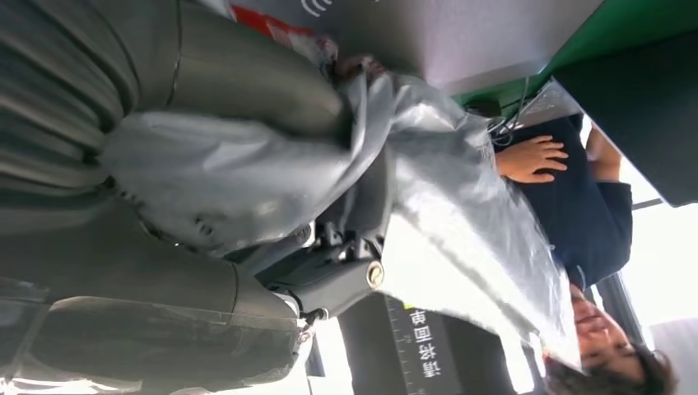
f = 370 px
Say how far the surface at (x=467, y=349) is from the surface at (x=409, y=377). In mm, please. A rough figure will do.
about 55 mm

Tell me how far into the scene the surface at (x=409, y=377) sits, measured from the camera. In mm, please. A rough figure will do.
about 317 mm

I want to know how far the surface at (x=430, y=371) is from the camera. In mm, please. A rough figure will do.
about 316 mm

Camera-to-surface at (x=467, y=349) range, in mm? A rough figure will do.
about 315 mm

